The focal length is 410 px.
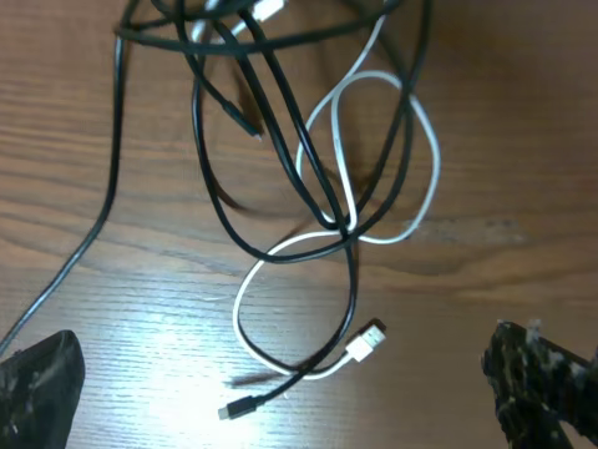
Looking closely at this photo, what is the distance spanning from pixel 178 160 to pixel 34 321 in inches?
5.90

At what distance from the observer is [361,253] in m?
0.272

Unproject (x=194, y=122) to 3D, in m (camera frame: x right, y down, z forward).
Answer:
(-0.066, -0.064, 0.253)

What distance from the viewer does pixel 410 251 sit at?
0.274 metres

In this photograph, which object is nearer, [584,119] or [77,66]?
[77,66]

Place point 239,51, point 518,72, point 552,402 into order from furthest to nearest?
1. point 518,72
2. point 239,51
3. point 552,402

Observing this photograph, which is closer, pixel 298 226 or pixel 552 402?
pixel 552 402

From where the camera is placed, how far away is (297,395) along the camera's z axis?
283 mm

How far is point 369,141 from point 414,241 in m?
0.072

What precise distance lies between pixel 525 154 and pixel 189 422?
0.291 m

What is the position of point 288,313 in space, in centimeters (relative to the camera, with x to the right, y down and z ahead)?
(-0.8, 6.0, 27.5)

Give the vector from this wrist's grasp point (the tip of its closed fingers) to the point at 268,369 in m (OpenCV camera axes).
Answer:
(-0.016, 0.066, 0.184)

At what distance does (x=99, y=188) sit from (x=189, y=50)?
106 millimetres

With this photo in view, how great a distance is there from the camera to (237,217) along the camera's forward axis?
264 millimetres

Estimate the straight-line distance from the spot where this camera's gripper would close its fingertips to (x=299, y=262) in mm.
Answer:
176

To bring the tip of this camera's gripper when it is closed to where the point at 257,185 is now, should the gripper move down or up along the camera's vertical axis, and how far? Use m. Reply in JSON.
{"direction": "up", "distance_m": 0.060}

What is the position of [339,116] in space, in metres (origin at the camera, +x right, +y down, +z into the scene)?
(0.025, -0.069, 0.260)

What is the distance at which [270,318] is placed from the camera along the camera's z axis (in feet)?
0.900

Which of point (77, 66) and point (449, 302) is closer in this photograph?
point (77, 66)

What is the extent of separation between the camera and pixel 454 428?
292 millimetres

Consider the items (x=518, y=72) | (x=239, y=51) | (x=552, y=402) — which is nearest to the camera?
(x=552, y=402)

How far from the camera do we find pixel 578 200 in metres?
0.275

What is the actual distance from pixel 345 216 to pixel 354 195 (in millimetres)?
15

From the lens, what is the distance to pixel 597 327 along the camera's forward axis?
0.288 m

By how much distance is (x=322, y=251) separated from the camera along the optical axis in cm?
26.7

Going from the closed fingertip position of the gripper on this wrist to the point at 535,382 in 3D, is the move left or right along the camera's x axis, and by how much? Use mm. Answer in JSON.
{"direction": "right", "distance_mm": 48}
